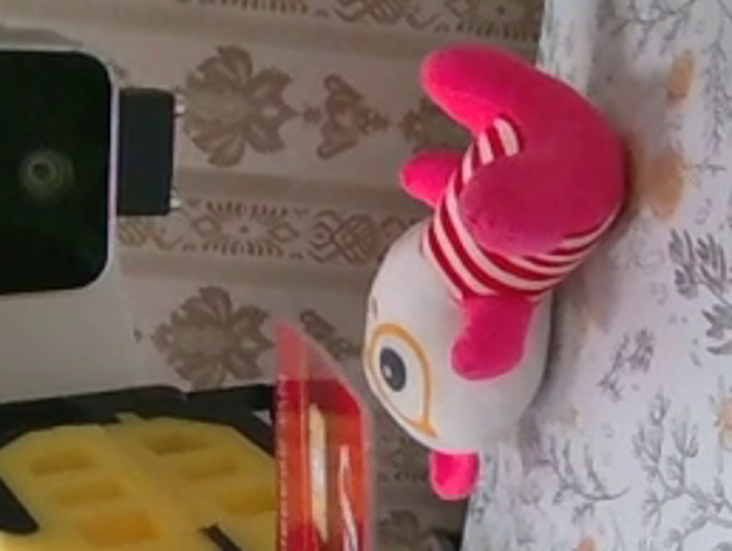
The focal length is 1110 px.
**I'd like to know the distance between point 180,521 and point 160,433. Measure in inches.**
1.3 in

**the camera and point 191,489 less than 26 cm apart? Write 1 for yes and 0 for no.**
1

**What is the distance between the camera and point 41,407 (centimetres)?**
18.3 cm

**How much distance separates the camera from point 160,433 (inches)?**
6.6 in

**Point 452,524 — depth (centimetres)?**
71.1 cm

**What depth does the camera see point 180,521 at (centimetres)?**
13.8 cm

